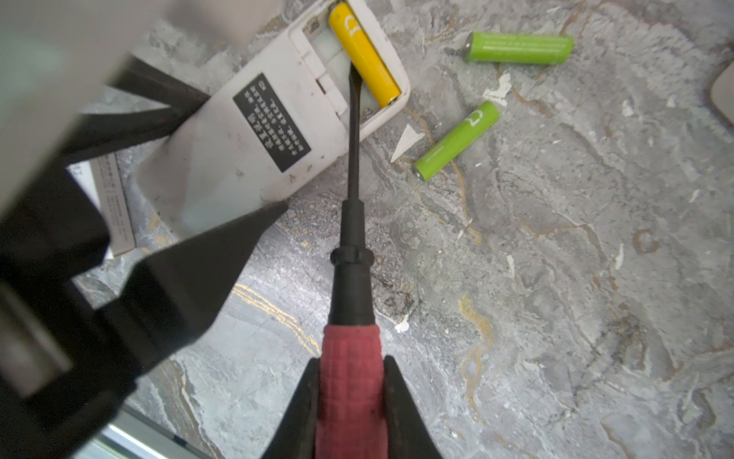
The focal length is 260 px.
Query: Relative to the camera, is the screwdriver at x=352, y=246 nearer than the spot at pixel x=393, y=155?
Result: yes
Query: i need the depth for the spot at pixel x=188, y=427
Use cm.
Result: approximately 16.5 cm
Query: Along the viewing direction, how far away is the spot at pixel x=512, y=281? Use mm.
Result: approximately 138 mm
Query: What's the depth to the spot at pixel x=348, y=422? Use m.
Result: approximately 0.071 m
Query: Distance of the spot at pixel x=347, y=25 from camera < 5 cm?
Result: no
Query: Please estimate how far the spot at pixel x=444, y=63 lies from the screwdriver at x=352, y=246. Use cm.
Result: approximately 9.6 cm
